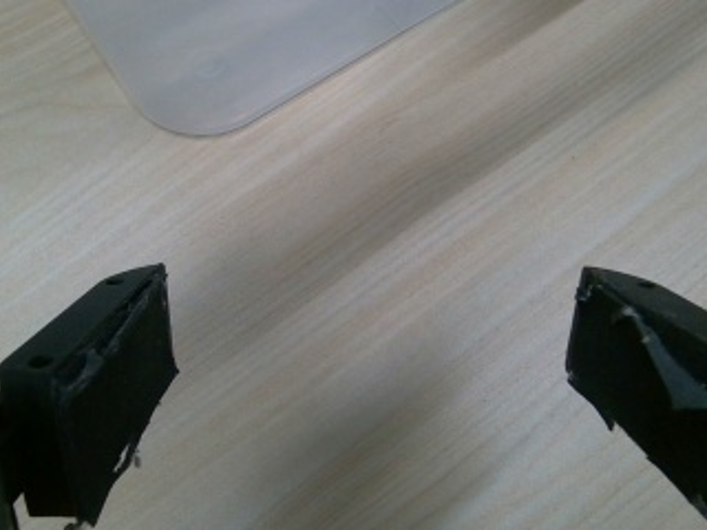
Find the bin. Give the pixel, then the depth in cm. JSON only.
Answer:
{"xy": [224, 60], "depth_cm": 16.7}

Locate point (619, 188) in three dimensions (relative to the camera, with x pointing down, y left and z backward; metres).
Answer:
(-0.025, -0.089, -0.164)

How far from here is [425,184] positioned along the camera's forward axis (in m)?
0.16

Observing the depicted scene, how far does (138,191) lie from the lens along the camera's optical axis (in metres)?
0.15

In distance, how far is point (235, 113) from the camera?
0.531 feet

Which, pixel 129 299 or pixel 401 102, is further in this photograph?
pixel 401 102

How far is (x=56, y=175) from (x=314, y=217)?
0.09 metres

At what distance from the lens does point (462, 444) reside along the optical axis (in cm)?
13.9

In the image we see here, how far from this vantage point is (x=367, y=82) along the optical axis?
0.554ft

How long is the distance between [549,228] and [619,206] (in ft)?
0.09

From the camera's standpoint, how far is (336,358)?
143 millimetres

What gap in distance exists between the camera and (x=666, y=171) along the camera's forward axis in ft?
0.55

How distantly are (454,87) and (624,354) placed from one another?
0.390 feet

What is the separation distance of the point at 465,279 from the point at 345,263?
3.8cm

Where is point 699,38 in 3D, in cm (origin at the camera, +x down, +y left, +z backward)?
(-8.4, -12.8, -18.4)

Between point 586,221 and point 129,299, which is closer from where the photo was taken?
point 129,299

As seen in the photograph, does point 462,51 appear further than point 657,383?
Yes

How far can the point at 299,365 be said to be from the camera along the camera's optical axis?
14.1cm
